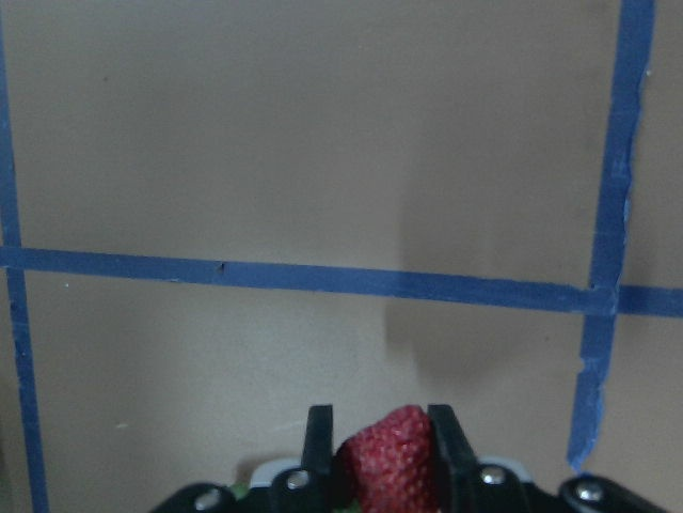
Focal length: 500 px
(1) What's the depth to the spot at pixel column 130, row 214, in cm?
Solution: 20.1 cm
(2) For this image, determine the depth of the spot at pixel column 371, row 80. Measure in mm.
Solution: 170 mm
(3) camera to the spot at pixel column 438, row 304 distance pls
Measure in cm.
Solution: 17.9 cm
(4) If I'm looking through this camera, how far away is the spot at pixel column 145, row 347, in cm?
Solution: 21.1 cm
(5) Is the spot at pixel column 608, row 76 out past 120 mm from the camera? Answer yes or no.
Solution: Yes
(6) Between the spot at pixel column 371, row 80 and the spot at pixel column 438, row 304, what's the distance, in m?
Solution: 0.082 m
